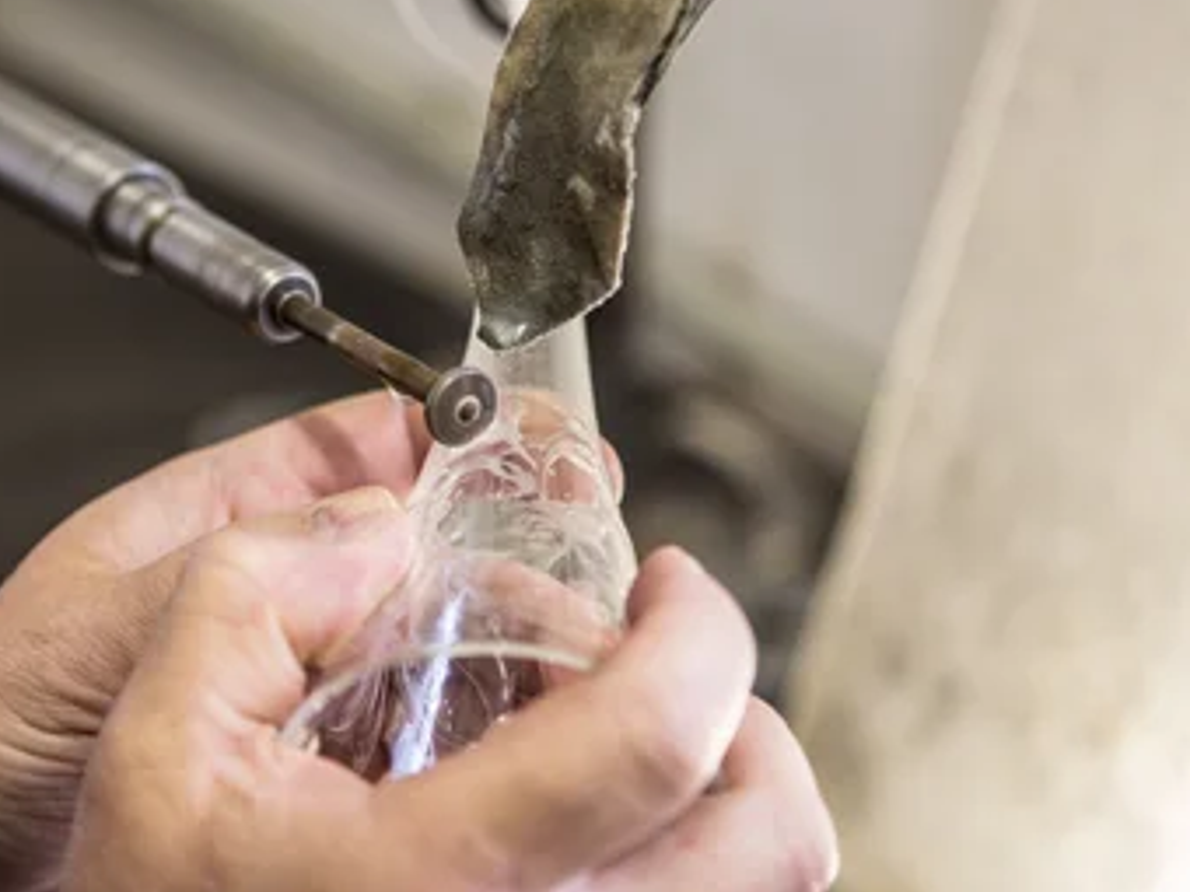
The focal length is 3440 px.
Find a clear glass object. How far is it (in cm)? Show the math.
Location: (488, 578)
Edge pixels: (372, 778), (586, 334)
Size in the image = sqrt((586 - 372)**2 + (778 - 334)**2) = 493 px
Real size ~ 10.3 cm
Depth = focal length * real size / size in the image = 3440 * 10.3 / 493 = 71.9 cm
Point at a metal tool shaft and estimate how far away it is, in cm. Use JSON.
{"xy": [43, 162], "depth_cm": 81.4}
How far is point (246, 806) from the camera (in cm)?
64.9
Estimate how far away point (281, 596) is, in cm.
67.9
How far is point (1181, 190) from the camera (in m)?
0.907
